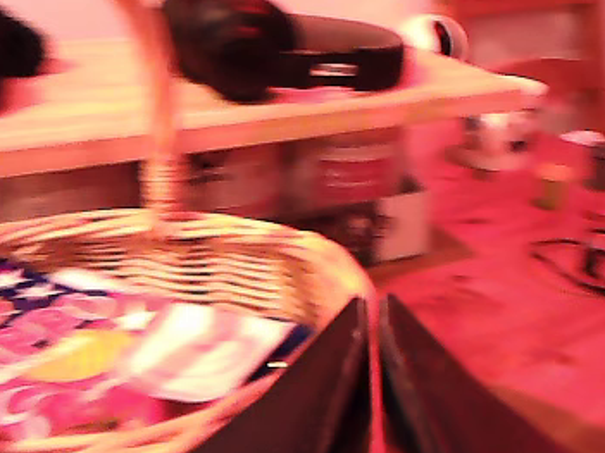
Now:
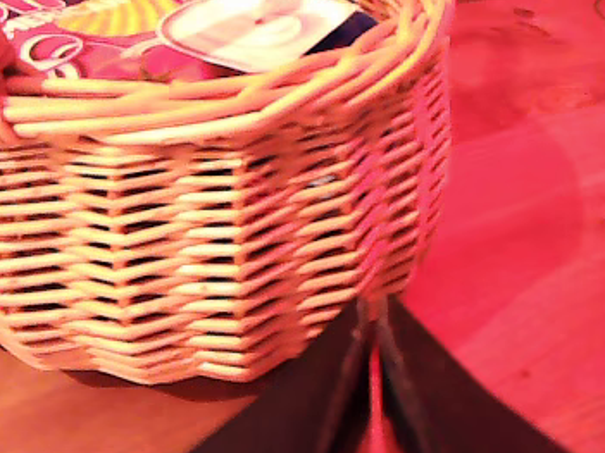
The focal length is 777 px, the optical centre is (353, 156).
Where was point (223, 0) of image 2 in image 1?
[173, 331]
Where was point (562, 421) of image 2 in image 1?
out of view
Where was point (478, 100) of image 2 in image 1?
hidden
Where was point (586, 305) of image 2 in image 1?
out of view
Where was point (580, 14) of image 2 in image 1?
[511, 274]
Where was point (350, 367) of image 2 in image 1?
on the gripper
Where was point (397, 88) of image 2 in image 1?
hidden
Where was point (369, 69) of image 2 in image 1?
hidden
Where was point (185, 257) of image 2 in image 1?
out of view
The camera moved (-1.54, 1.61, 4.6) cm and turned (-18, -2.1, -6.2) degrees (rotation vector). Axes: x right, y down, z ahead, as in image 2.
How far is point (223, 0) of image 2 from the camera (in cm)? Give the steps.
Match in image 1: (173, 331)
Lens distortion: small
With the camera's turn undone = (173, 331) rotated by (18, 2.1, 6.2) degrees = (201, 65)
Disparity in y = 65 − 0 = 65 px
Pixels from centre = 65 − 156 = -91 px
Depth = (focal length × move down − pixels from centre × move ahead) / disparity = (777 × 1.61 − (-91) × 4.6) / 65 = (1250.97 − (-418.6)) / 65 = 1669.57 / 65 = 25.7 cm
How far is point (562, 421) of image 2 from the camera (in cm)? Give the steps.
Match in image 1: out of view, so can't triangulate
Depth ≈ 26.9 cm
